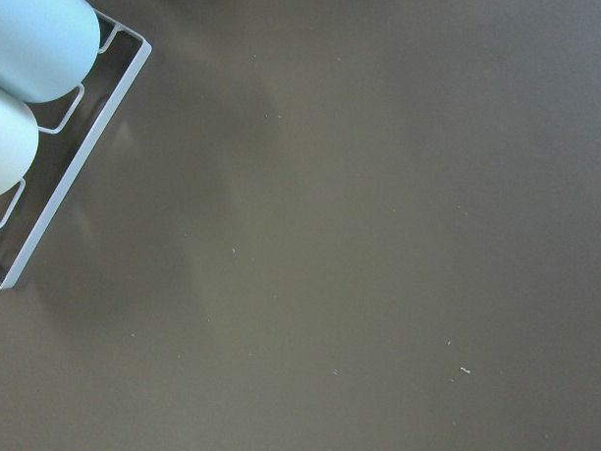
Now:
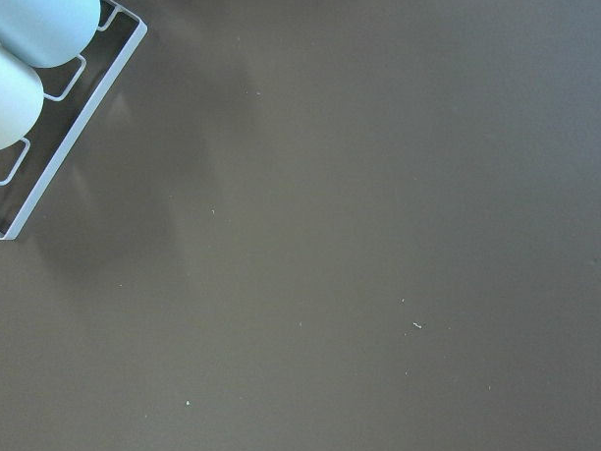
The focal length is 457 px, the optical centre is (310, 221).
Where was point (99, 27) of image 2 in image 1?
[98, 50]
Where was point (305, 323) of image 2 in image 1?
[340, 371]
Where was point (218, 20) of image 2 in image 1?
[230, 36]
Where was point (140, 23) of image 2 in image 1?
[144, 42]
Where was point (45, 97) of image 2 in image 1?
[40, 131]
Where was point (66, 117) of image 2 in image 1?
[64, 151]
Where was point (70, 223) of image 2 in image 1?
[73, 268]
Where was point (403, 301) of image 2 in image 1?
[448, 343]
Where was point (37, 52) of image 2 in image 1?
[30, 86]
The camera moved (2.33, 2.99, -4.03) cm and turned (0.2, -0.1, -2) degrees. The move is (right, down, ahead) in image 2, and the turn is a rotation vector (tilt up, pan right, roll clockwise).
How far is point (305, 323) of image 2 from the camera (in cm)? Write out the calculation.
Same point in image 1: (340, 371)
Lens distortion: small
Without the rotation = (340, 371) rotated by (-0.2, 0.1, 2) degrees = (336, 374)
Disparity in y = 374 - 323 = 51 px
Pixels from centre = 374 - 221 = 153 px
Depth = (focal length × move down - pixels from centre × move ahead) / disparity = (457 × 2.99 - 153 × (-4.03)) / 51 = (1366.43 - (-616.59)) / 51 = 1983.02 / 51 = 38.9 cm
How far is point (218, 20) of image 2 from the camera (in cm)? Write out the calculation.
Same point in image 1: (230, 36)
Lens distortion: small
Without the rotation = (230, 36) rotated by (-0.2, 0.1, 2) degrees = (237, 35)
Disparity in x = 237 - 218 = 19 px
Pixels from centre = 237 - 310 = -73 px
Depth = (focal length × move right - pixels from centre × move ahead) / disparity = (457 × 2.33 - (-73) × (-4.03)) / 19 = (1064.81 - 294.19) / 19 = 770.62 / 19 = 40.6 cm
